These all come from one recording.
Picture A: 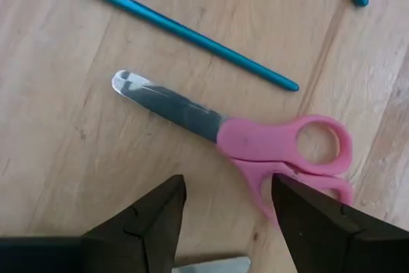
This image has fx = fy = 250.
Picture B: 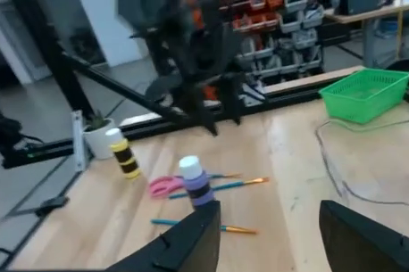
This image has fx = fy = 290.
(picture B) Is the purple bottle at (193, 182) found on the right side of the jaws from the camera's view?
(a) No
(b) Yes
(a) No
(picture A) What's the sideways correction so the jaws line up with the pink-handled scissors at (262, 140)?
Right 1.6 centimeters
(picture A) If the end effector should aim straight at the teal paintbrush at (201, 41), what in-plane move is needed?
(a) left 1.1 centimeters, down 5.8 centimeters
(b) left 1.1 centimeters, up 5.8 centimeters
(b) left 1.1 centimeters, up 5.8 centimeters
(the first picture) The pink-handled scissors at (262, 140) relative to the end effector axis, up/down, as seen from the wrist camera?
Up 1.8 centimeters
